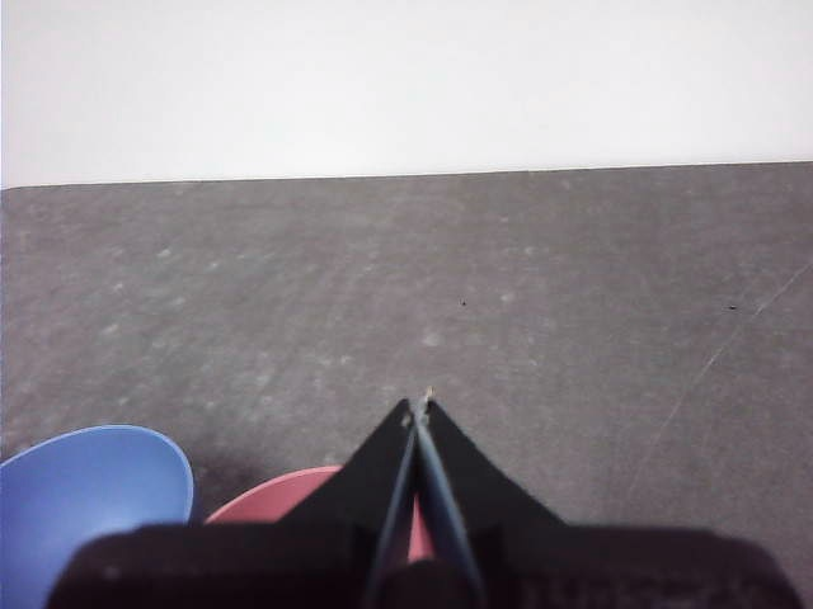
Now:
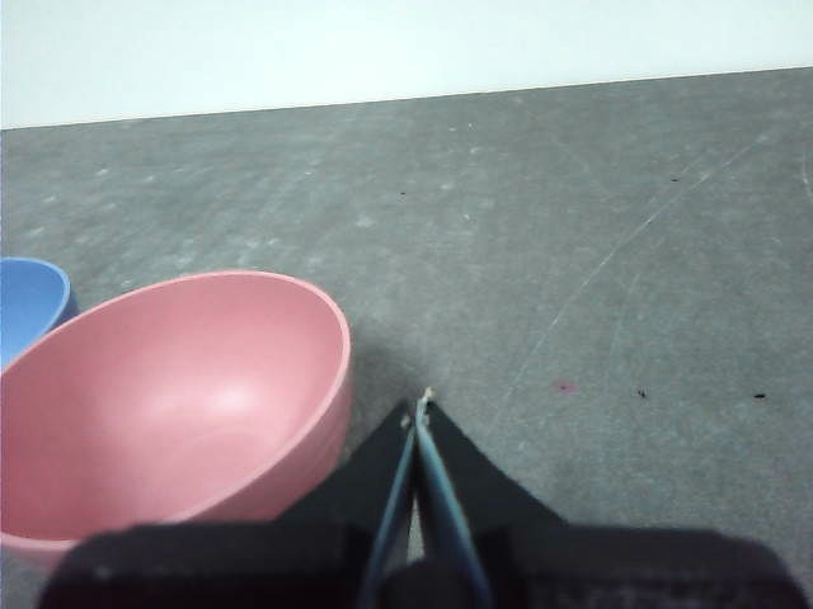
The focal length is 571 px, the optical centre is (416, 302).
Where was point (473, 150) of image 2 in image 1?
[527, 250]
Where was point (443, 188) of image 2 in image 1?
[504, 300]
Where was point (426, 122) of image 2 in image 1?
[477, 208]
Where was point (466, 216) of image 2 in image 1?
[530, 340]
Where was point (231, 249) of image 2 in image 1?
[306, 367]
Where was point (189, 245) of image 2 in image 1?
[265, 359]
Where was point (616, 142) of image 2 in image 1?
[670, 251]
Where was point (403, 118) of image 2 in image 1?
[453, 200]
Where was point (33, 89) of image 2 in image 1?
[86, 149]
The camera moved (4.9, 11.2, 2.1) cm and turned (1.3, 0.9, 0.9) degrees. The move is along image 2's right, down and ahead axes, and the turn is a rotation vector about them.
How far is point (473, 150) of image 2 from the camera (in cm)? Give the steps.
Match in image 1: (527, 250)
Lens distortion: small
Without the rotation = (527, 250) rotated by (-1.3, -0.9, -0.9) degrees = (517, 262)
Parallax in y = 262 - 150 = 112 px
Pixels from centre = 262 - 302 = -40 px
Depth = (focal length * move down - pixels from centre * move ahead) / parallax = (571 * 11.2 - (-40) * 2.1) / 112 = (6395.2 - (-84)) / 112 = 6479.2 / 112 = 57.9 cm
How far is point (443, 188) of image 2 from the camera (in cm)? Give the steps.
Match in image 1: (504, 300)
Lens distortion: small
Without the rotation = (504, 300) rotated by (-1.3, -0.9, -0.9) degrees = (495, 312)
Parallax in y = 312 - 188 = 124 px
Pixels from centre = 312 - 302 = 10 px
Depth = (focal length * move down - pixels from centre * move ahead) / parallax = (571 * 11.2 - 10 * 2.1) / 124 = (6395.2 - 21) / 124 = 6374.2 / 124 = 51.4 cm
